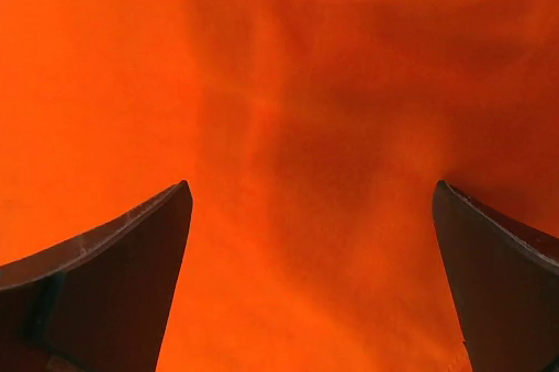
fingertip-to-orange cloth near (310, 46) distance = 0.06 metres
